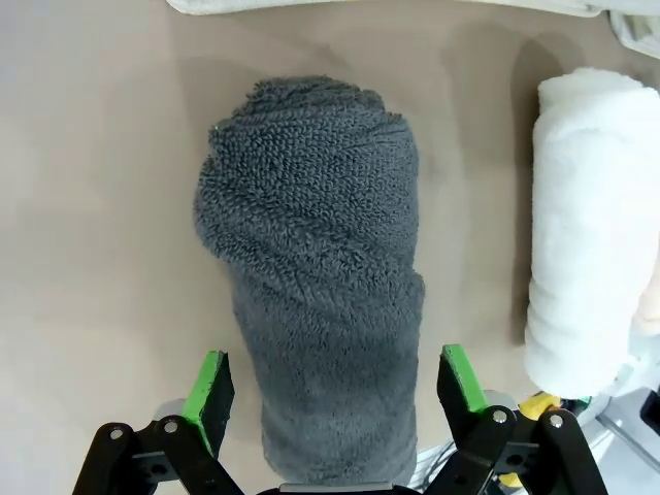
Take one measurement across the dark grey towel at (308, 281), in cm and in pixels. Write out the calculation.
Real span ≈ 6.3 cm
Edges: (231, 286), (421, 276)
Span in the image = √((421 - 231)² + (286 - 276)²) = 190 px
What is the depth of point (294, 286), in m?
0.105
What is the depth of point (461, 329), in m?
0.238
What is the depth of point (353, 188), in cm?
10.5
